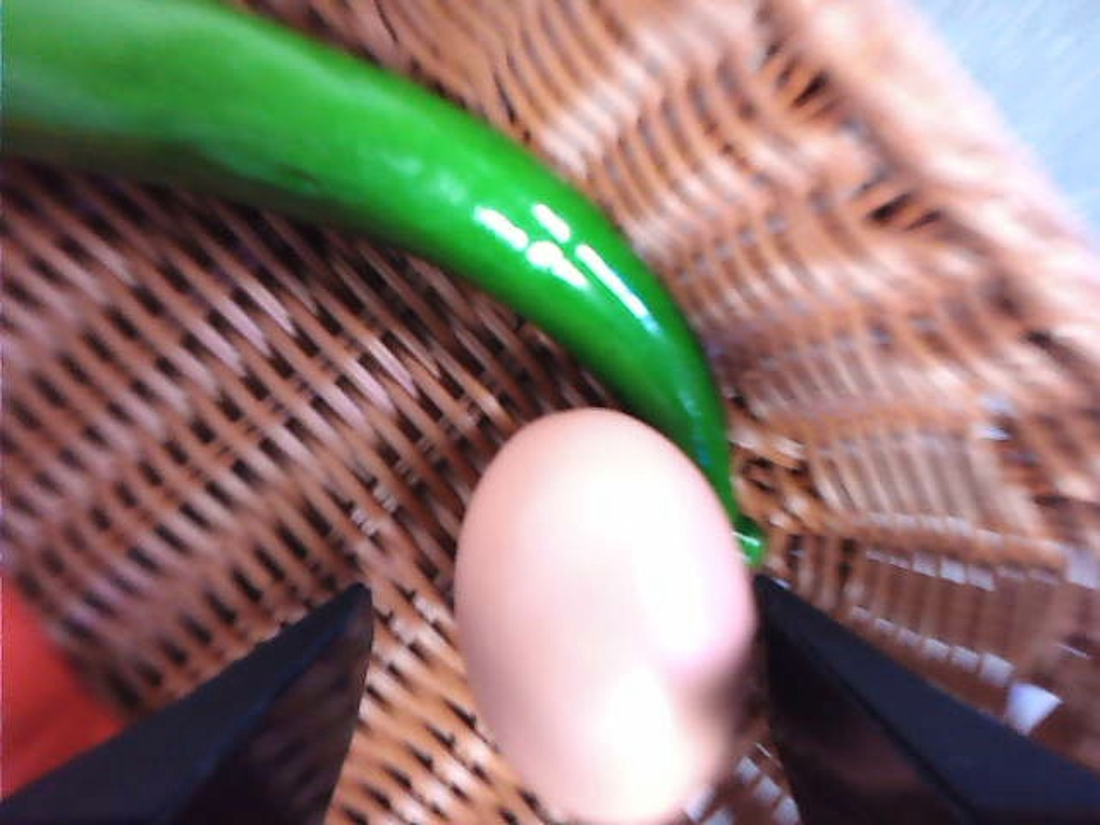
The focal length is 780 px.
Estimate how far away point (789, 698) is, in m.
0.107
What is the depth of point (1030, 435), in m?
0.110
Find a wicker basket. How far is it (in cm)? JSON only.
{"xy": [258, 404], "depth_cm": 13.1}
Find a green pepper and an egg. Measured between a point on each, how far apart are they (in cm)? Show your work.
Green pepper: pixel (181, 93), depth ≈ 9.6 cm
Egg: pixel (605, 614), depth ≈ 10.2 cm
Gap across the image ≈ 8.4 cm
Depth gap = 10.2 − 9.6 = 0.6 cm
Total distance = √(gap across the image² + depth gap²) = √(8.4² + 0.6²) = 8.4 cm
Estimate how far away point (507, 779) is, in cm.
14.5
